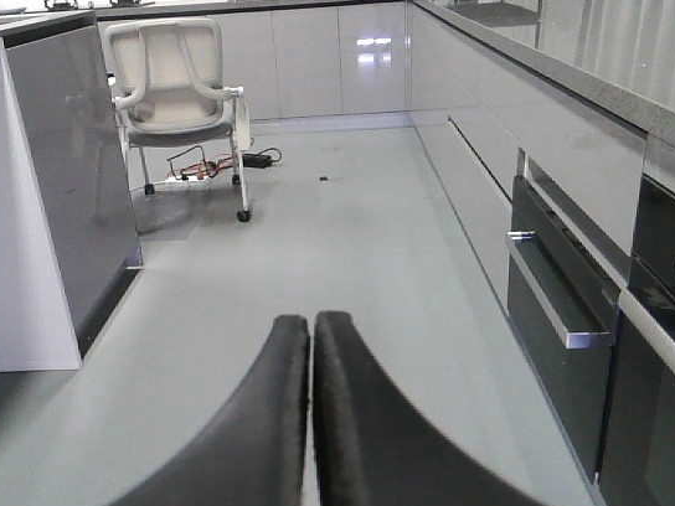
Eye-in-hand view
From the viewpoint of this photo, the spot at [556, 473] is 1.33 m away.
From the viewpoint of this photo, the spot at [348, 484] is 0.08 m away.
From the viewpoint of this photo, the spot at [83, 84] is 1.82 m away.
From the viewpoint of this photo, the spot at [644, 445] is 0.94 m away.
